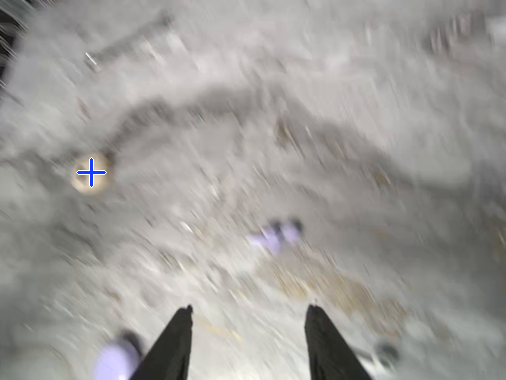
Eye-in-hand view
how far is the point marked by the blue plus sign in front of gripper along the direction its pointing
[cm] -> 24.2 cm
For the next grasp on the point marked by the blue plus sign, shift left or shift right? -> left
